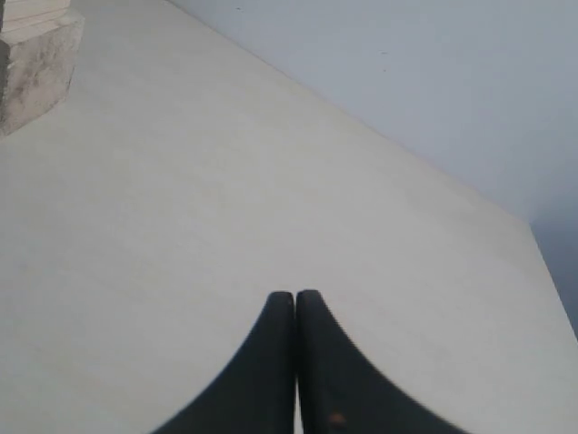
### Between the surface at (245,277) and the surface at (198,97), how much farther out is the latter (mm)? Return JSON.
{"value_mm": 133}

### which one closer to camera, the surface at (307,41) or the surface at (22,98)? Return JSON.
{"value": "surface at (22,98)"}

### Tell me the distance from the camera to the surface at (377,70). Report lengths in mm. Return JSON.
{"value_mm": 593}

### Camera-to-surface at (551,304) range (mm)? Return JSON.
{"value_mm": 575}

### So how far away from us is the surface at (247,45) in this picture (mm)? Return JSON.
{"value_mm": 604}

